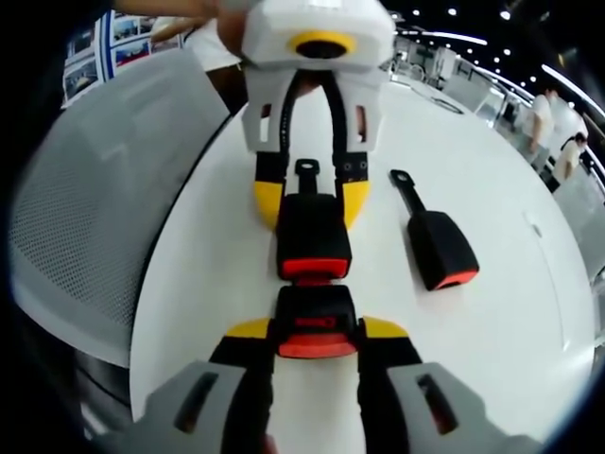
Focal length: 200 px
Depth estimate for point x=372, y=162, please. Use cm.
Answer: 24.4
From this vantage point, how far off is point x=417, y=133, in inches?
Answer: 12.9
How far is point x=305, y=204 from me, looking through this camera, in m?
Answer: 0.159
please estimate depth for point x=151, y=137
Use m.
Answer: 0.163
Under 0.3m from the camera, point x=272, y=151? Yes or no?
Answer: yes
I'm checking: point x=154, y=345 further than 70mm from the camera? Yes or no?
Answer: yes
